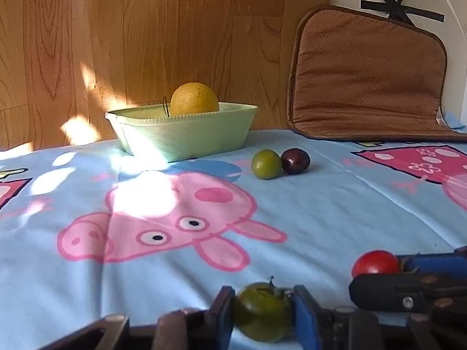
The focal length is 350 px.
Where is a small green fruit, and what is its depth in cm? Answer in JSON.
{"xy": [265, 162], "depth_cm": 32.8}
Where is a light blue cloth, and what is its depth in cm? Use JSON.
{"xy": [8, 285], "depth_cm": 16.6}
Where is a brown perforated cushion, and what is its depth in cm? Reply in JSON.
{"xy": [366, 76], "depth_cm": 61.5}
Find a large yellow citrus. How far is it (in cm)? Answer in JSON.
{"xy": [194, 97], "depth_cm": 41.2}
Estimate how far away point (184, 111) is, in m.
0.418
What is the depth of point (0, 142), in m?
0.449
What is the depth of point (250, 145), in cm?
46.4
